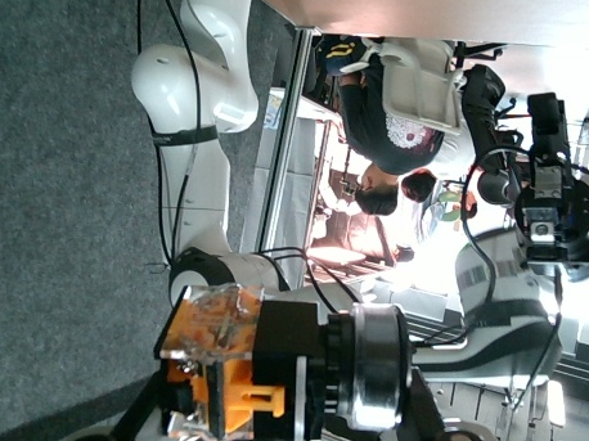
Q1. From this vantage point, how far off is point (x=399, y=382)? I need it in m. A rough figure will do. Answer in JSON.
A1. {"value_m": 0.13}

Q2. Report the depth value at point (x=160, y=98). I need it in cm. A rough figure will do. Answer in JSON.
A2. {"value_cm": 71}

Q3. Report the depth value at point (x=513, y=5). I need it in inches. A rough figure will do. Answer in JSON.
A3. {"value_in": 41}

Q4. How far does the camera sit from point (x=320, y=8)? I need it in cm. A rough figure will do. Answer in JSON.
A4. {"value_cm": 127}

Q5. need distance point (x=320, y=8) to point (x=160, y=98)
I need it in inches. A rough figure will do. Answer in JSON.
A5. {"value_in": 28}

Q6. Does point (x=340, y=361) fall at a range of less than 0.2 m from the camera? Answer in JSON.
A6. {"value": true}

